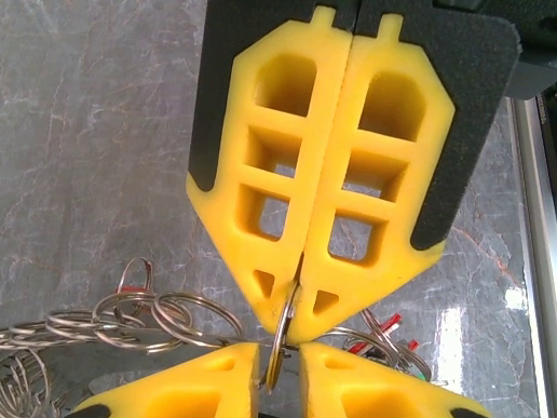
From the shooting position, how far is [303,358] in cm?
8.3

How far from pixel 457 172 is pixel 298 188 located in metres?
0.027

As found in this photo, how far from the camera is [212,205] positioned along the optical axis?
83 mm

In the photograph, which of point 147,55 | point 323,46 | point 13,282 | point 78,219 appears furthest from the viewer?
point 147,55

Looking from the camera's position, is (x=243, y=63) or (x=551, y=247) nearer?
(x=243, y=63)

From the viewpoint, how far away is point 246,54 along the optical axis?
0.243ft

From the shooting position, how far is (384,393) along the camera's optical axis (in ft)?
0.237

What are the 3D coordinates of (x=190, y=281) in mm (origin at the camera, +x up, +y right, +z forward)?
(-45, -55, 265)

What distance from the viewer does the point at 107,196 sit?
296 millimetres

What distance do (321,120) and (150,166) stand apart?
258 millimetres

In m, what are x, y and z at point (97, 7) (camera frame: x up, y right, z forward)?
(0.200, -0.179, 0.413)

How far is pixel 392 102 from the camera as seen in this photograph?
7.8 centimetres

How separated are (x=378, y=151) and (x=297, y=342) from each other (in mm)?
43

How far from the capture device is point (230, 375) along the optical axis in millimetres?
75

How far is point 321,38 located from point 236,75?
16 millimetres

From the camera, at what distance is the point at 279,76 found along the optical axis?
79 millimetres

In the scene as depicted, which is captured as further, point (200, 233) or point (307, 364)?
point (200, 233)

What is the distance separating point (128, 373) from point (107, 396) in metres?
0.184

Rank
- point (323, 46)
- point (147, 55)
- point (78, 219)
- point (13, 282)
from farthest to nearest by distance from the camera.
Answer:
point (147, 55), point (78, 219), point (13, 282), point (323, 46)

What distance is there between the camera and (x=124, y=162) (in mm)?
312

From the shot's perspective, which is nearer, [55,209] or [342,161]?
[342,161]

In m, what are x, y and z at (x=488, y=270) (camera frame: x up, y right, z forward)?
(-0.040, 0.138, 0.280)
